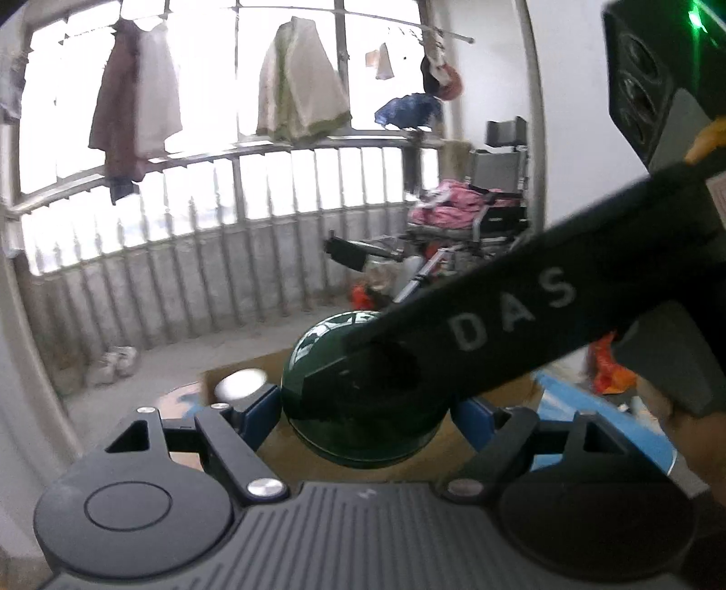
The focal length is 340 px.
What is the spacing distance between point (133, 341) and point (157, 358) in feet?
0.957

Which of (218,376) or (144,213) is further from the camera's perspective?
(144,213)

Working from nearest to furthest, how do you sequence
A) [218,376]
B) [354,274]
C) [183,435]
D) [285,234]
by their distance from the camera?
[183,435]
[218,376]
[285,234]
[354,274]

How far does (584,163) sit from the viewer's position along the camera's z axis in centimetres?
102.4

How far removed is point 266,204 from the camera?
6.180ft

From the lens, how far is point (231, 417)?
10.2 cm

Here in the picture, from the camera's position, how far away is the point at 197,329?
192.4 cm

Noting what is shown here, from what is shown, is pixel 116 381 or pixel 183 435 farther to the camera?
pixel 116 381

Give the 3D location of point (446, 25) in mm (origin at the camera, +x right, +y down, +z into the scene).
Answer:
(615, -2188, 1855)

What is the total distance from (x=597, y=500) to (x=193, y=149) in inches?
81.31

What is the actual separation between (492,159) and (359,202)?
886 mm

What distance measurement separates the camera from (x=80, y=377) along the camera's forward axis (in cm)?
133.6

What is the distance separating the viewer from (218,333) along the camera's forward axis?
192.9cm

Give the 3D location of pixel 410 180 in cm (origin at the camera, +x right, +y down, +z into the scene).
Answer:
(29.9, -88.4, 217.9)

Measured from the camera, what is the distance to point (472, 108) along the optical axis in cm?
202.4

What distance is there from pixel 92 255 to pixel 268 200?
1.139 metres

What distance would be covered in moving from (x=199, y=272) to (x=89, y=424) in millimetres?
1085

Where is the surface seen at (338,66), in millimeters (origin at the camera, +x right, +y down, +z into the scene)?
(-184, -1596, 1799)

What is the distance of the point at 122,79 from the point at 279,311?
1645 millimetres

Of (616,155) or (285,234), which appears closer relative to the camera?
(616,155)

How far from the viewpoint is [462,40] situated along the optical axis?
1.728 metres

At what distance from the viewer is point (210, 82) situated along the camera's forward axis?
1.485 m

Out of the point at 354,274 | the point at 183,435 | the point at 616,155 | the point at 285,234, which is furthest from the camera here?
the point at 354,274
